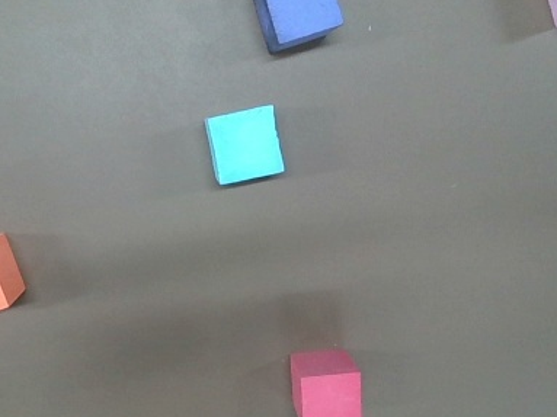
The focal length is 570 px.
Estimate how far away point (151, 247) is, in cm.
57.7
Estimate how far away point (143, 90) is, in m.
0.55
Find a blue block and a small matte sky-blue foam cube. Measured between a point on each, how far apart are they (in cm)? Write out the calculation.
Blue block: pixel (295, 5), depth ≈ 47.5 cm
Small matte sky-blue foam cube: pixel (245, 137), depth ≈ 49.8 cm
Offset in the image plane ≈ 11.6 cm
Depth offset = 49.8 - 47.5 = 2.3 cm
Distance = sqrt(offset in the image plane^2 + depth offset^2) = sqrt(11.6^2 + 2.3^2) = 11.8 cm
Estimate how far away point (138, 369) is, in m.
0.60
